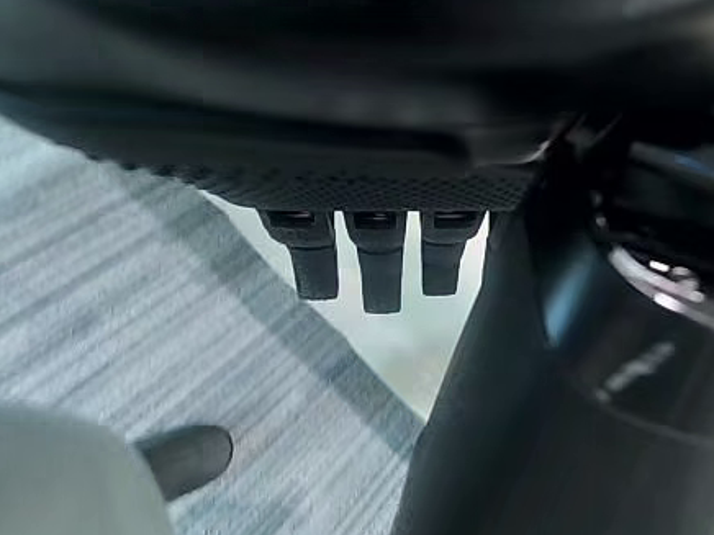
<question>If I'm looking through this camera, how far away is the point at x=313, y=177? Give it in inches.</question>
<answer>2.9 inches from the camera.</answer>
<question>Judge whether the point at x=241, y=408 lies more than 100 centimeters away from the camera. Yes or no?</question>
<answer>no</answer>
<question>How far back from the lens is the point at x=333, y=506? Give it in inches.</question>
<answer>The camera is 24.2 inches from the point at x=333, y=506.</answer>
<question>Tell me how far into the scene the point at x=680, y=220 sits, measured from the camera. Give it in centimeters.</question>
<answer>It's roughly 5.8 centimeters from the lens.</answer>
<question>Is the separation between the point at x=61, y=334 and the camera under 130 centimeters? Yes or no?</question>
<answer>yes</answer>
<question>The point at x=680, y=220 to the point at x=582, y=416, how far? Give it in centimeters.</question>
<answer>Approximately 2.9 centimeters.</answer>
